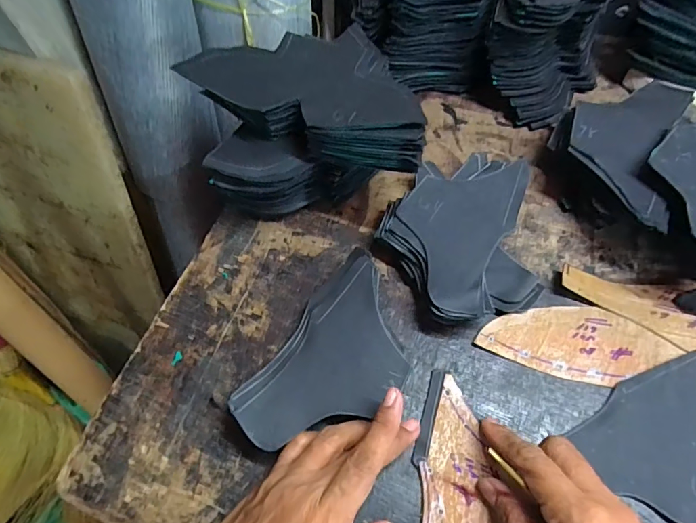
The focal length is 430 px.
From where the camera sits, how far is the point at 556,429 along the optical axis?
0.982 ft

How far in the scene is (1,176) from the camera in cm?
53.6

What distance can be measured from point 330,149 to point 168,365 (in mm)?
204

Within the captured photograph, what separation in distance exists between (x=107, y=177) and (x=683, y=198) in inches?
19.96

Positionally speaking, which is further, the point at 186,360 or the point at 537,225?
the point at 537,225

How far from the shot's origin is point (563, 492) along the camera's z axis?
0.223 m

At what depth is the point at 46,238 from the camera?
59.4cm

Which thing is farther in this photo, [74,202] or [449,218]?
[74,202]

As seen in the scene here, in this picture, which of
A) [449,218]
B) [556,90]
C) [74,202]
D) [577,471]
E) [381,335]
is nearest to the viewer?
[577,471]

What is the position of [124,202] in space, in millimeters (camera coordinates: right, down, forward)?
(-241, -64, 469)

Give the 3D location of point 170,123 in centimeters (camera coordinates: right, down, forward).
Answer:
(-18.3, -14.2, 44.9)

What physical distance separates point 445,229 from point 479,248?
1.20 inches

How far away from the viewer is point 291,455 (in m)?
0.275

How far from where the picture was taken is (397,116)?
30.0cm

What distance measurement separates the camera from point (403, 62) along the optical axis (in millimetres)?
441

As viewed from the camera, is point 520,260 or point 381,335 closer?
point 381,335

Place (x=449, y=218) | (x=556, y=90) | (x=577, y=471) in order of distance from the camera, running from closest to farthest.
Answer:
(x=577, y=471) → (x=449, y=218) → (x=556, y=90)

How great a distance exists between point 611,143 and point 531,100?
0.360 ft

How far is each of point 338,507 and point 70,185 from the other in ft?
1.465

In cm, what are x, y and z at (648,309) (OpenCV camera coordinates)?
(23.3, 3.8, 33.6)

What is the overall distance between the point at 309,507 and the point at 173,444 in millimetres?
123

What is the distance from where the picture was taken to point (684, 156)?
32.8 cm

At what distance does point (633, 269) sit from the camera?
358mm
